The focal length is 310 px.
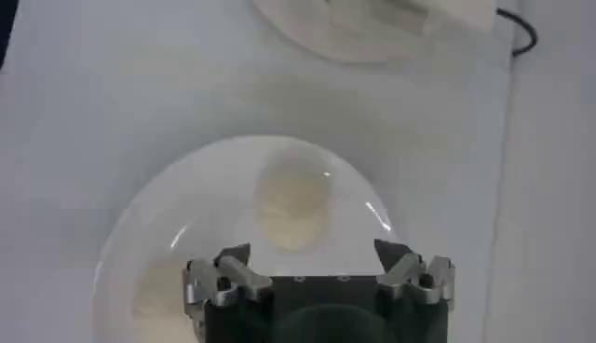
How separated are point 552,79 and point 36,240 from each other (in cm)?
62.2

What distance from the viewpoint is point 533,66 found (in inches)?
17.43

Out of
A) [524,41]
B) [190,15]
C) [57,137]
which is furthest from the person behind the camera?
[524,41]

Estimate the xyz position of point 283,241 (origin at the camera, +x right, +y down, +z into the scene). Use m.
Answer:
(-0.019, 0.068, 0.327)

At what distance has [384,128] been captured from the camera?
377 millimetres

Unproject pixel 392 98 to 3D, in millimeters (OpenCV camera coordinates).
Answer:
(113, -98, 383)

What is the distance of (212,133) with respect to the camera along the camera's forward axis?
31.4cm

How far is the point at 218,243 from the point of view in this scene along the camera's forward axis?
0.31 metres

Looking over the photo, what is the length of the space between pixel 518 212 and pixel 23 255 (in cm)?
55.4

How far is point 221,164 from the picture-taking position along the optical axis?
0.987 ft

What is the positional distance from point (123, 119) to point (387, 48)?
302 mm

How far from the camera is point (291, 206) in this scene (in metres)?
0.33

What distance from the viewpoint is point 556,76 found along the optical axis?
16.34 inches

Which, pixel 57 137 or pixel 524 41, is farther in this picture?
pixel 524 41

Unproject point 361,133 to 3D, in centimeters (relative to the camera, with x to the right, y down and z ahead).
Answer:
(7.1, -5.2, 36.7)

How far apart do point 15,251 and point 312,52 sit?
0.34 metres

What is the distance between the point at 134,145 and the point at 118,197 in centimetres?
5.0

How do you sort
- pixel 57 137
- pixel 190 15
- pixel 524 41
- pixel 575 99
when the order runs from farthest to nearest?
pixel 524 41
pixel 575 99
pixel 190 15
pixel 57 137

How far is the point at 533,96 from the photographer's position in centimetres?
43.3

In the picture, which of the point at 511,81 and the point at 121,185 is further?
the point at 511,81

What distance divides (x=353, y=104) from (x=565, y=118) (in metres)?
0.28

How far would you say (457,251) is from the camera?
41.0cm

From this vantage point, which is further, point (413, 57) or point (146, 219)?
point (413, 57)
